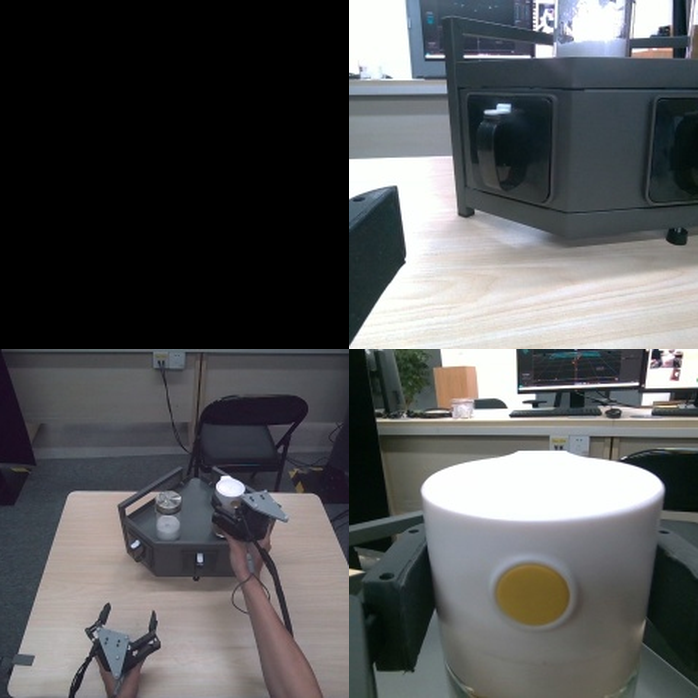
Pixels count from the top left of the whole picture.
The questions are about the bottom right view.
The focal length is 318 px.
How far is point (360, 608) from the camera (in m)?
0.07
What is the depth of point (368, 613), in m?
0.07
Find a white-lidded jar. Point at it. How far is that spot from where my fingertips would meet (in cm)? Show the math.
Where the fingertips would meet: pixel (531, 541), depth ≈ 11.2 cm
White-lidded jar: pixel (541, 567), depth ≈ 6.2 cm
Ahead = object depth − fingertip depth = 6.2 − 11.2 = -5.0 cm
Right of the fingertips ≈ -0.2 cm
Down from the fingertips ≈ 0.2 cm
Total distance = √(ahead² + right² + down²) = √((-5.0)² + (-0.2)² + 0.2²) = 5.0 cm
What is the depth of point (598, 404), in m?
1.68
